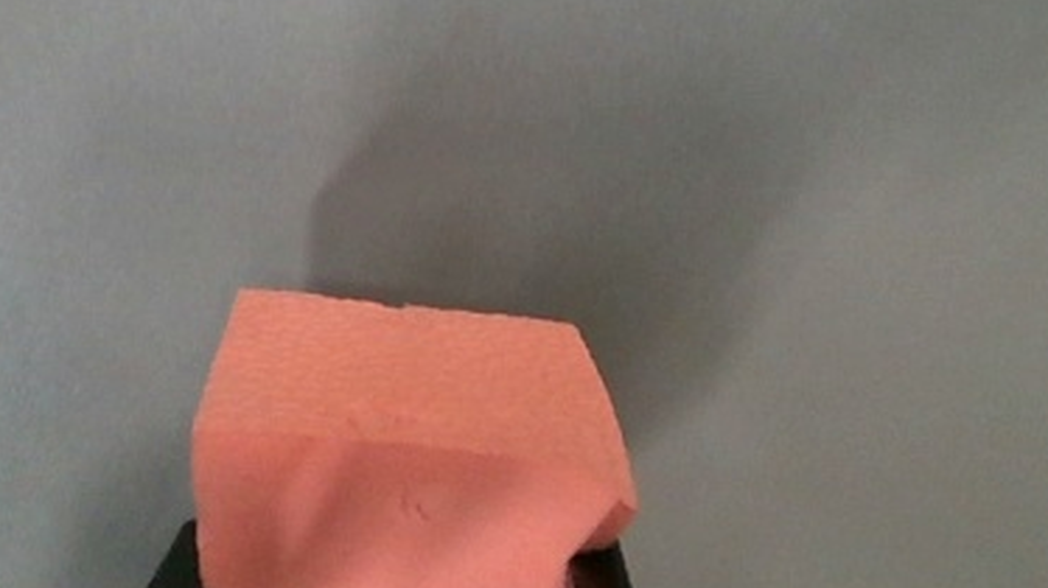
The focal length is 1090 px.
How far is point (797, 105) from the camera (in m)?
0.21
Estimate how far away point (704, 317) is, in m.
0.22
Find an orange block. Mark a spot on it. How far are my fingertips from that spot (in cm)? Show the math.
Where the fingertips would meet: at (396, 567), depth ≈ 16.4 cm
Orange block: at (410, 469), depth ≈ 13.6 cm
Forward = object depth − fingertip depth = 13.6 − 16.4 = -2.8 cm
Right of the fingertips ≈ 0.4 cm
Down from the fingertips ≈ -2.3 cm
Total distance = √(forward² + right² + down²) = √((-2.8)² + 0.4² + (-2.3)²) = 3.6 cm
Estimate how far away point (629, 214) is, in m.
0.21
